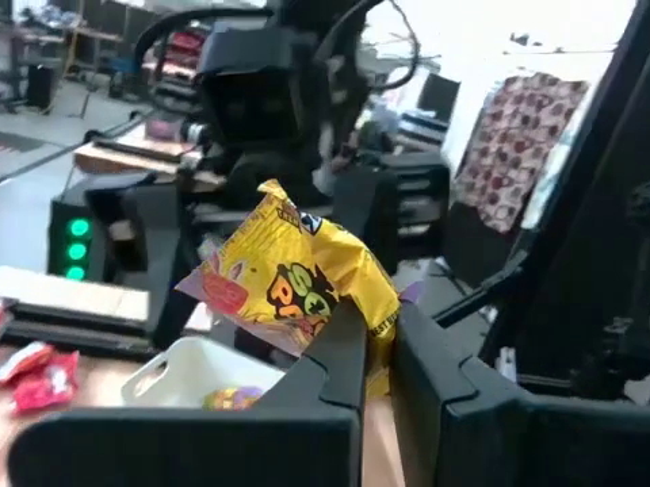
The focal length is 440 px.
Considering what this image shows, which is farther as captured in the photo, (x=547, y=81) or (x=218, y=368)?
(x=547, y=81)

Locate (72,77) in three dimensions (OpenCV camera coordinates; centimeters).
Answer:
(-293.8, -193.1, 514.3)

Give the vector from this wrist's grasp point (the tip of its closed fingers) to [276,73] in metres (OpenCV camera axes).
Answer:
(-0.034, -0.096, 0.089)

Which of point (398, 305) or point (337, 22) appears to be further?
point (337, 22)

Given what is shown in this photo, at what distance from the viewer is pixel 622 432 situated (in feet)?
0.11

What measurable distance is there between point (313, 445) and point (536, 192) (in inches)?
136.29

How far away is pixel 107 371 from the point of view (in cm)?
55.6

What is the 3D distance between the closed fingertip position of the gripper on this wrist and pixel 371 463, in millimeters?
487

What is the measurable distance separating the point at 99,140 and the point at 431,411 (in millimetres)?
1815

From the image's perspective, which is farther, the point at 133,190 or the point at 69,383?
the point at 69,383

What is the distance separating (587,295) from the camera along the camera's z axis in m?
2.11

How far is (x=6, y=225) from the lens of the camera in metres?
2.71

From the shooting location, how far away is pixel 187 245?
0.681 ft

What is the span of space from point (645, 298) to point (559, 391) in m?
0.22

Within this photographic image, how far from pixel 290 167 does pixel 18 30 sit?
19.485 ft

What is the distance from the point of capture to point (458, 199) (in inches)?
151.37

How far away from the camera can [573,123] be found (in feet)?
9.62

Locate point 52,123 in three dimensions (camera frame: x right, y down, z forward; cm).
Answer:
(-310.3, -136.3, 502.9)

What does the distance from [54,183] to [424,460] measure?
13.384 feet

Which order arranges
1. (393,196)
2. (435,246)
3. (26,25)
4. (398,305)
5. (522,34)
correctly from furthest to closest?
(26,25), (522,34), (435,246), (393,196), (398,305)

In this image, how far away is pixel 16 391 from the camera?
0.48m

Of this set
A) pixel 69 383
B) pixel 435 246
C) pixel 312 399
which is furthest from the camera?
pixel 69 383

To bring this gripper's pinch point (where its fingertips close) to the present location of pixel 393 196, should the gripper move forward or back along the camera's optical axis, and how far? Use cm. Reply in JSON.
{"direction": "forward", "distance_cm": 9.2}

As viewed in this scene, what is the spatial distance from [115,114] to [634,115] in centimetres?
517.0

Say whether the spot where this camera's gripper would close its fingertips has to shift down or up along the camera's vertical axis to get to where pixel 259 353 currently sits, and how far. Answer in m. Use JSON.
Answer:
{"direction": "down", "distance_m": 0.131}

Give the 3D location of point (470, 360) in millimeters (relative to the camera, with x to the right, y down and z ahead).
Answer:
(24, 20, 72)

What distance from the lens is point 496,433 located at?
4.5cm
